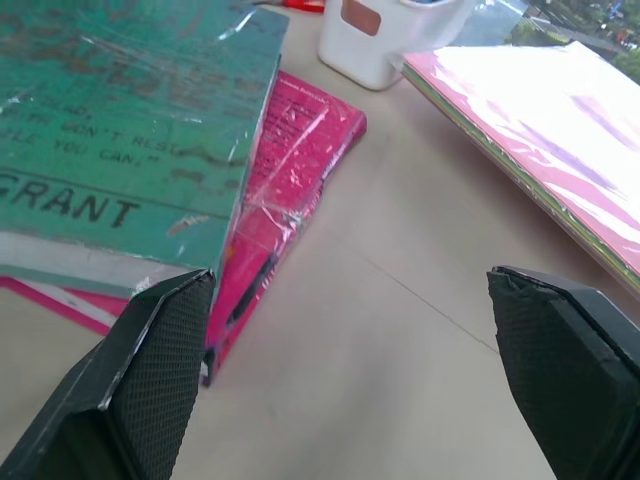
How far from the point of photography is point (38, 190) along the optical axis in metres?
0.128

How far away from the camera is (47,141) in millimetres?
141

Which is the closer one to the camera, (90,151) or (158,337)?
(158,337)

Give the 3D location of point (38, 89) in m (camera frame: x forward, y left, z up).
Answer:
(0.158, 0.111, 0.061)

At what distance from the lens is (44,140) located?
0.463ft

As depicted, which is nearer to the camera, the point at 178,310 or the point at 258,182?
the point at 178,310

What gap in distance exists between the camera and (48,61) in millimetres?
171

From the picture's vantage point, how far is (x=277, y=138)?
0.733ft

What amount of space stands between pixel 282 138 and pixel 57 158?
0.117 m

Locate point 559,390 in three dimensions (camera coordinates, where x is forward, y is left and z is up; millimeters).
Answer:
(70, -44, -27)

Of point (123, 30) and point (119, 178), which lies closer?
point (119, 178)

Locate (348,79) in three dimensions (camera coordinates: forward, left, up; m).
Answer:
(0.343, -0.029, 0.140)

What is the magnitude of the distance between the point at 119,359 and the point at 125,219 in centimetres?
8.0

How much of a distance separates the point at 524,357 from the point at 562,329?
0.016 m

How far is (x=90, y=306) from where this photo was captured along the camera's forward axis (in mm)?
135

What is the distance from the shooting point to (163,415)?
0.069m

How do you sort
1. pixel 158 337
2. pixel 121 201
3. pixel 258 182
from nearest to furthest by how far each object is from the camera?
pixel 158 337, pixel 121 201, pixel 258 182

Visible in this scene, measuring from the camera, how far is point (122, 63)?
184mm

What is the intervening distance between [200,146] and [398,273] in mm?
122

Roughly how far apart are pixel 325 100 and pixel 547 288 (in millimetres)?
214

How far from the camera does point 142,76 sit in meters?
0.182

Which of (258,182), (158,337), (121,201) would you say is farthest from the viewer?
(258,182)

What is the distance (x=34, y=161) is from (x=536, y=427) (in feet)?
0.538
